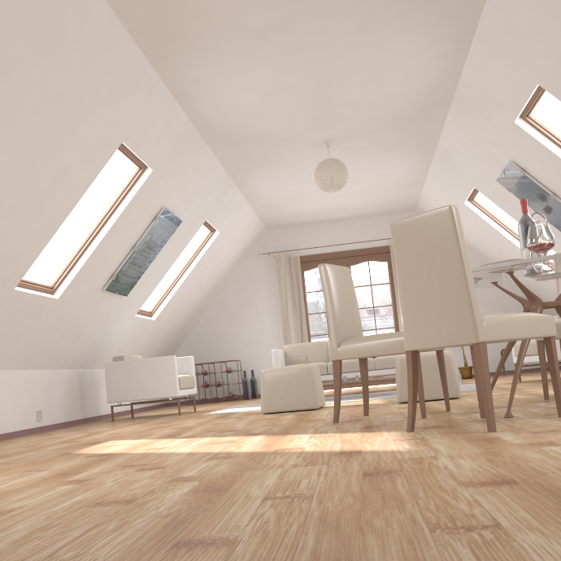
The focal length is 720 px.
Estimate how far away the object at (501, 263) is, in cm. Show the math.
Opposite edges: (480, 266), (523, 261)
Actual span ≈ 22.5 cm
Span in the image = sqrt((523 - 480)^2 + (266 - 261)^2) = 43 px
Distance = focal length * actual span / span in the image = 720 * 22.5 / 43 = 376.7 cm
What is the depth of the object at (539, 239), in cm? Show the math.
Opposite edges: (539, 222), (539, 256)
Actual span ≈ 16.9 cm
Span in the image = 256 - 222 = 34 px
Distance = focal length * actual span / span in the image = 720 * 16.9 / 34 = 357.9 cm
